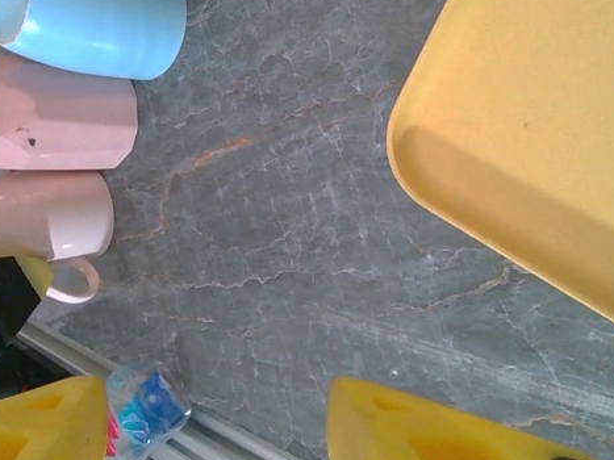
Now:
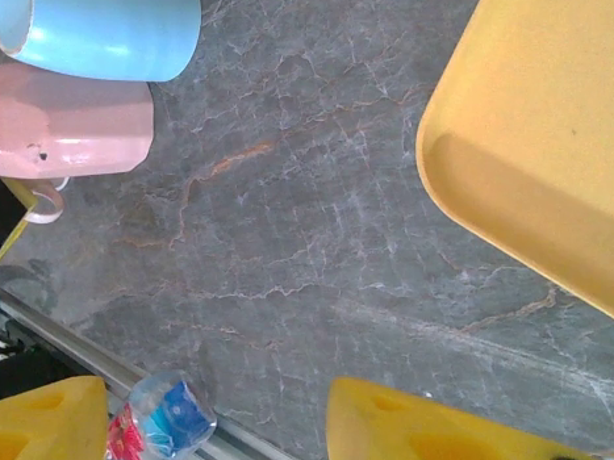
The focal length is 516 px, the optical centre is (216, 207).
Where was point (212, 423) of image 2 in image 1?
[186, 412]
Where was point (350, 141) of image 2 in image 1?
[326, 134]
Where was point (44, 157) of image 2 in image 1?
[32, 142]
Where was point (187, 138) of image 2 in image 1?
[170, 133]
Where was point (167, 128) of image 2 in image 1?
[150, 124]
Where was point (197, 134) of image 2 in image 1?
[180, 130]
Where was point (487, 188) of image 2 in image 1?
[449, 176]
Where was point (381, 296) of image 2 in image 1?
[353, 280]
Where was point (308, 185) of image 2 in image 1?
[285, 177]
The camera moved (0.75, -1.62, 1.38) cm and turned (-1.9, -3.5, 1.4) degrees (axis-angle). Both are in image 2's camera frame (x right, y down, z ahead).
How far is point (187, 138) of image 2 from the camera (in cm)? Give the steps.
Match in image 1: (170, 133)
Lens distortion: small
Without the rotation = (170, 133) rotated by (1.9, 3.5, -1.4) degrees = (199, 117)
Parallax in y = 117 − 138 = -21 px
Pixels from centre = 117 − 207 = -90 px
Depth = (focal length × move down − pixels from centre × move ahead) / parallax = (516 × (-1.62) − (-90) × 1.38) / (-21) = (-835.92 − (-124.2)) / (-21) = -711.72 / (-21) = 33.9 cm
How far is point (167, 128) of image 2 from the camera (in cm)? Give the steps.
Match in image 1: (150, 124)
Lens distortion: small
Without the rotation = (150, 124) rotated by (1.9, 3.5, -1.4) degrees = (179, 108)
Parallax in y = 108 − 128 = -20 px
Pixels from centre = 108 − 207 = -99 px
Depth = (focal length × move down − pixels from centre × move ahead) / parallax = (516 × (-1.62) − (-99) × 1.38) / (-20) = (-835.92 − (-136.62)) / (-20) = -699.3 / (-20) = 35.0 cm
